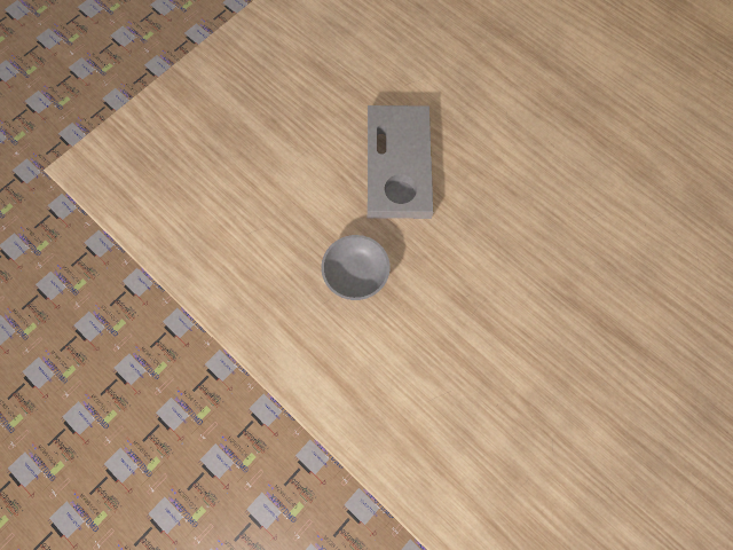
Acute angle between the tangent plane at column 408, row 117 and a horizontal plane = 0°
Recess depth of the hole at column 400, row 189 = 1.8 cm
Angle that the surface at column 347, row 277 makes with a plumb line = 89°
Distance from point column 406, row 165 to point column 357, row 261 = 12.9 cm
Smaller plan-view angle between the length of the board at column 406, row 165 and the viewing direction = 0°
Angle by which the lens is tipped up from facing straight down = 17°
